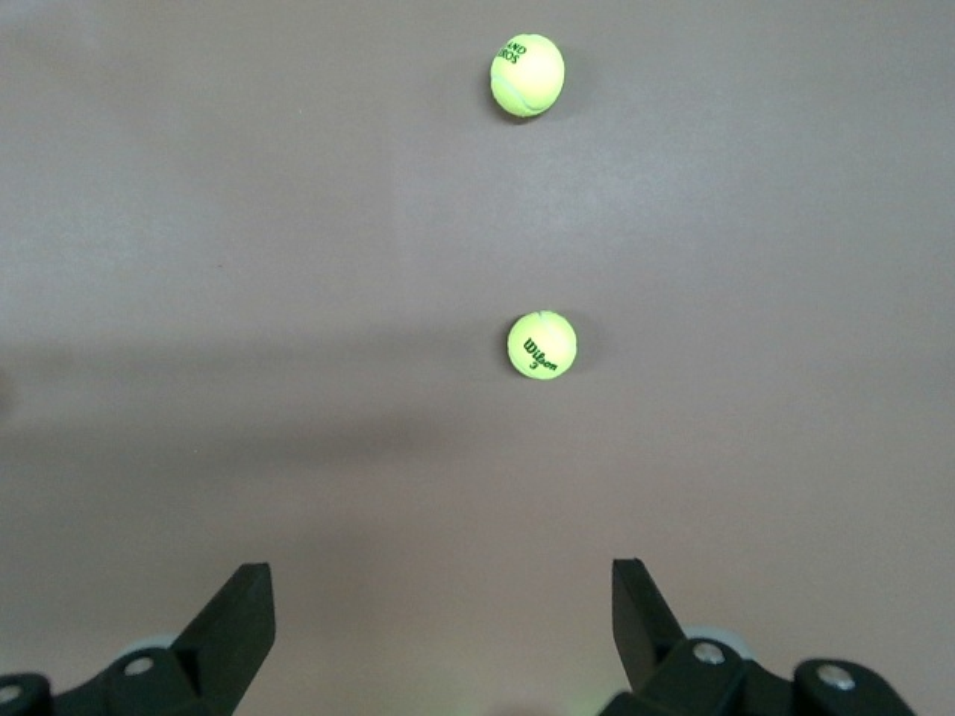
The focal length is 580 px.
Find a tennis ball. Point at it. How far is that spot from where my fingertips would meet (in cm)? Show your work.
Where the fingertips would meet: pixel (443, 570), depth ≈ 16.4 cm
Tennis ball: pixel (528, 63), depth ≈ 50.0 cm
Ahead = object depth - fingertip depth = 50.0 - 16.4 = 33.6 cm
Right of the fingertips ≈ 5.3 cm
Down from the fingertips ≈ -31.9 cm
Straight-line distance = √(ahead² + right² + down²) = √(33.6² + 5.3² + (-31.9)²) = 46.6 cm
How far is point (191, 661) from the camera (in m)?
0.11
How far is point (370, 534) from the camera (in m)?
0.66
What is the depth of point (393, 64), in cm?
55.9
